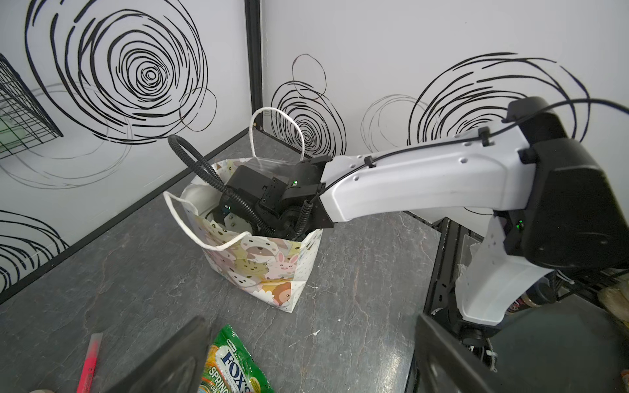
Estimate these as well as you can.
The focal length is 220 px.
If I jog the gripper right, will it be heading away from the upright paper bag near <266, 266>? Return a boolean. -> true
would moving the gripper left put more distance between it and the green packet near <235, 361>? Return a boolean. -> false
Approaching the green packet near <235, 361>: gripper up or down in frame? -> down
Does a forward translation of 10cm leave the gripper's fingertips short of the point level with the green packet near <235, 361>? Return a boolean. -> true
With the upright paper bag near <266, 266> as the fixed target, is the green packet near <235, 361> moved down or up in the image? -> up
